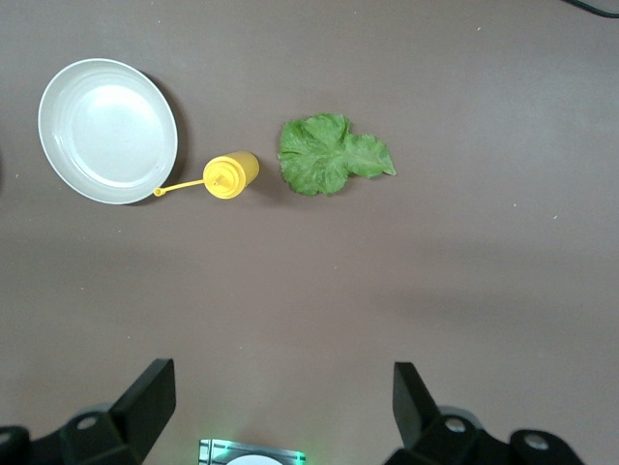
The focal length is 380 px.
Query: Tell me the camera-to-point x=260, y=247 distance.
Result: around 58.7 cm
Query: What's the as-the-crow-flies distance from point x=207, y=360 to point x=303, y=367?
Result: around 16.5 cm
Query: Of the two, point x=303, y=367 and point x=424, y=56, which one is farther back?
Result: point x=303, y=367
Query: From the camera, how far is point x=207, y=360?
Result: around 64.2 cm
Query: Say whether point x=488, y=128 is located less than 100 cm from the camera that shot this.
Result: yes
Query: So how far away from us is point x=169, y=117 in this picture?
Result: around 52.0 cm
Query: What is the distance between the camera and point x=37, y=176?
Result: around 57.0 cm
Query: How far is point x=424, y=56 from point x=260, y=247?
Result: around 36.1 cm
